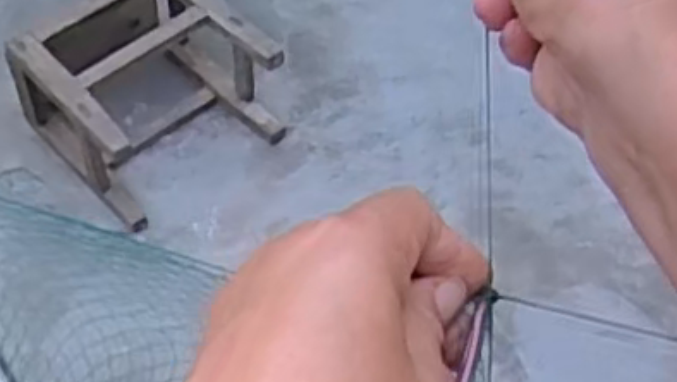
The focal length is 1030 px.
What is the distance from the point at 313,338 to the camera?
0.798ft

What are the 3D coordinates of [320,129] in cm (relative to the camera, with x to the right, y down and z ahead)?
(-2.9, -9.5, 161.9)

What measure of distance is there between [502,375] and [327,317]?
46.59 inches

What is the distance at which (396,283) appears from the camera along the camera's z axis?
0.259 metres

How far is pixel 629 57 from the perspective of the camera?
0.881 feet

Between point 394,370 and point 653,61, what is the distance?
0.334 ft

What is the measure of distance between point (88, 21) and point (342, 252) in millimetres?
1426

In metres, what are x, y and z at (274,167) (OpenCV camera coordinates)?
(-0.100, -0.036, 1.591)

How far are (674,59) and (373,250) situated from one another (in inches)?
3.50

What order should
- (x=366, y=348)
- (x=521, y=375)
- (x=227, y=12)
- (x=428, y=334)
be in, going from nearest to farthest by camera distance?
(x=366, y=348) < (x=428, y=334) < (x=521, y=375) < (x=227, y=12)

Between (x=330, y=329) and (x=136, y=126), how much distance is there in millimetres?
1408

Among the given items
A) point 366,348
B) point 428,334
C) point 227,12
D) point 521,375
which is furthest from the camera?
point 227,12

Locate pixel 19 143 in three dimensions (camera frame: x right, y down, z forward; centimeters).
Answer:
(-51.0, -7.6, 162.9)

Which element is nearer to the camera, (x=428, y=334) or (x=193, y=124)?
(x=428, y=334)

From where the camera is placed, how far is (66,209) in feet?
5.018

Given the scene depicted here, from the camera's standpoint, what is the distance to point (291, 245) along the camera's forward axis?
0.260 metres

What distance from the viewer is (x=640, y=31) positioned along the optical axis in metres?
0.269

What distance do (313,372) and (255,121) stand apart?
4.578 feet

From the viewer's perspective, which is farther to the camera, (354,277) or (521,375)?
(521,375)

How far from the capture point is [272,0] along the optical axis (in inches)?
70.63

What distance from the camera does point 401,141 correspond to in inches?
63.98

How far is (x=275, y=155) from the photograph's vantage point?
1598 mm
